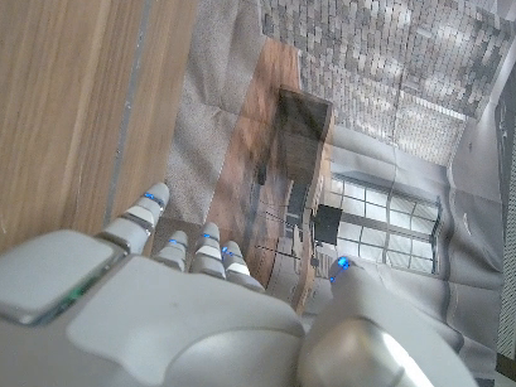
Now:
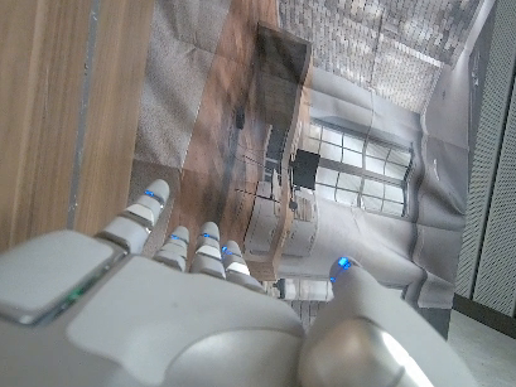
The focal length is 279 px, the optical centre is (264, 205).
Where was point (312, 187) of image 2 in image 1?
[334, 242]
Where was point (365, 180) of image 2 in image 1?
[390, 236]
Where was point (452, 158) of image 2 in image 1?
[483, 211]
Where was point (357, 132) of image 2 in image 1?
[380, 187]
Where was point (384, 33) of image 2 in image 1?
[404, 90]
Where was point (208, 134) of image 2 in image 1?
[231, 191]
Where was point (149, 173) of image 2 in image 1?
[171, 228]
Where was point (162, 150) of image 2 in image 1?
[185, 207]
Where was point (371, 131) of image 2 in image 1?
[395, 185]
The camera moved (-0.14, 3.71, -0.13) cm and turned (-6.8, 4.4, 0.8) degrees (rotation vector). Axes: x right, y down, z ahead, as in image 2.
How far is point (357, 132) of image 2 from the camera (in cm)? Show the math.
Match in image 1: (380, 187)
Lens distortion: small, but non-square pixels can throw off triangulation
Estimated depth ≈ 64.4 cm
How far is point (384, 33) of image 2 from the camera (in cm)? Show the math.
Match in image 1: (404, 90)
Lens distortion: small, but non-square pixels can throw off triangulation
Estimated depth ≈ 65.3 cm
